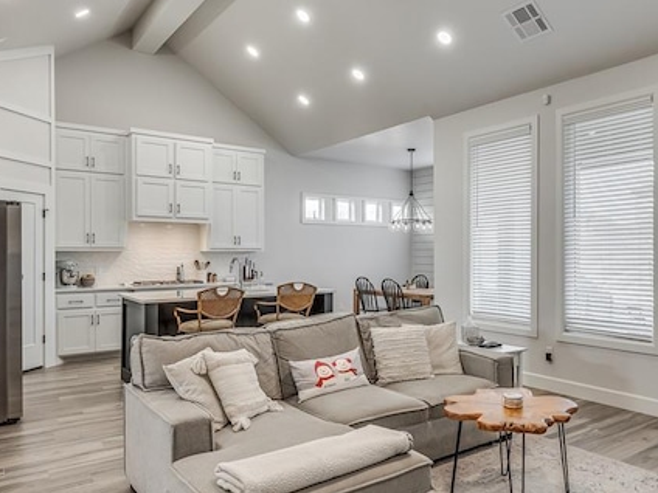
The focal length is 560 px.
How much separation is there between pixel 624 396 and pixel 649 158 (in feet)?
6.69

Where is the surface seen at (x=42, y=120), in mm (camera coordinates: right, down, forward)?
(-3236, -1443, 6736)

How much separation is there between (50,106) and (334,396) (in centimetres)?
535

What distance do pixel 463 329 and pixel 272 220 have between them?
5.12 m

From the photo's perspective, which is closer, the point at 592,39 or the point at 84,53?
the point at 592,39

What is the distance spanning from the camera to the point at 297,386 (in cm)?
349

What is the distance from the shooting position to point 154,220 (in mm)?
7727

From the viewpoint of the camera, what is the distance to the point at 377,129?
7452 millimetres

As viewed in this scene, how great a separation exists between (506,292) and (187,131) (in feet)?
17.2

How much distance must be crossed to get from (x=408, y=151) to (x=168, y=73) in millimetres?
3779

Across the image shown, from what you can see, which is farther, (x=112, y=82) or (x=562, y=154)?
(x=112, y=82)

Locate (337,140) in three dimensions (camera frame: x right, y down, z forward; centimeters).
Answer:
(15, -157, 828)

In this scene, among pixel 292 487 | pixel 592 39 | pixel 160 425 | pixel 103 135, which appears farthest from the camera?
pixel 103 135

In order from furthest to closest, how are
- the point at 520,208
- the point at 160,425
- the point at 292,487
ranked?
the point at 520,208 > the point at 160,425 > the point at 292,487

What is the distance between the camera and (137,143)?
758cm

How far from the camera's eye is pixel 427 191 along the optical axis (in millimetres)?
10664

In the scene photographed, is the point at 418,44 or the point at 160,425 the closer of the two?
the point at 160,425

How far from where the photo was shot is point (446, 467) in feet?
11.2

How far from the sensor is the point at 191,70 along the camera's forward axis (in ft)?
28.0

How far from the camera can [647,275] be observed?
14.6ft

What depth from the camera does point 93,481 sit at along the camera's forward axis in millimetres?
3434

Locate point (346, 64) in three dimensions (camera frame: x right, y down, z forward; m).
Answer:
(0.22, -2.12, 6.50)

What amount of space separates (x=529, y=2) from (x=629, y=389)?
338 cm
